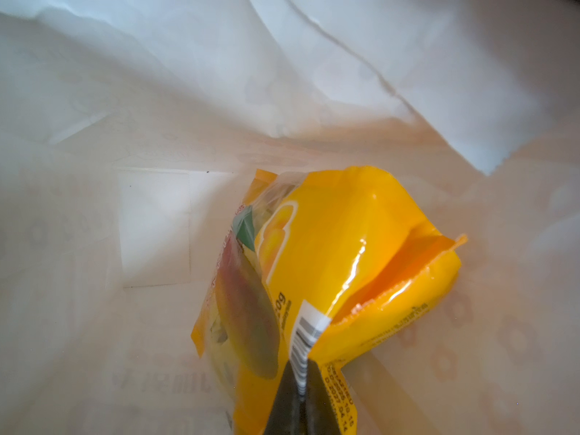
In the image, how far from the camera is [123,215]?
0.27 m

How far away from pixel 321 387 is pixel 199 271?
221mm

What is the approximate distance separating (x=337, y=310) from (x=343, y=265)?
0.048 feet

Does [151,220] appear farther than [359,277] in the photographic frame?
Yes

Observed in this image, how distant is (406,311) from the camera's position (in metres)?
0.09

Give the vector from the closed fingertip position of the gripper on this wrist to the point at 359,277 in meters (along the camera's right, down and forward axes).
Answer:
(0.023, -0.036, -0.007)

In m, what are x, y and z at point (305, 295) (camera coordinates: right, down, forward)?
(0.005, 0.027, 0.086)

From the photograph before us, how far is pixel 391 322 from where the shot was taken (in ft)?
0.30

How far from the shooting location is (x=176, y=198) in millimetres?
297

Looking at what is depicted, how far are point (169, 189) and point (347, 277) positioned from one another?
0.28 meters

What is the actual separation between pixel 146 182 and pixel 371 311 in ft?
0.98

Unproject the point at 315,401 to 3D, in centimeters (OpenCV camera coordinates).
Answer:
(0.7, 4.9, 6.6)

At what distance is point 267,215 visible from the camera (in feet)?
0.39

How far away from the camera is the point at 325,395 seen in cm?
6.9

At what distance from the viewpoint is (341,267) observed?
84 millimetres

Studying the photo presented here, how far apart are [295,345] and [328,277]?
2.5 centimetres

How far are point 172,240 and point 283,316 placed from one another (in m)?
0.23

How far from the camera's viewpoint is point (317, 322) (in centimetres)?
8.1

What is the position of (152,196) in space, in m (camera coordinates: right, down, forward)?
(-0.161, -0.022, 0.292)

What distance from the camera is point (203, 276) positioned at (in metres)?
0.27

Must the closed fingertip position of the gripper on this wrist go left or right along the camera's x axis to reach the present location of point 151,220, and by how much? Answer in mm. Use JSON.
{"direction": "left", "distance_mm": 158}
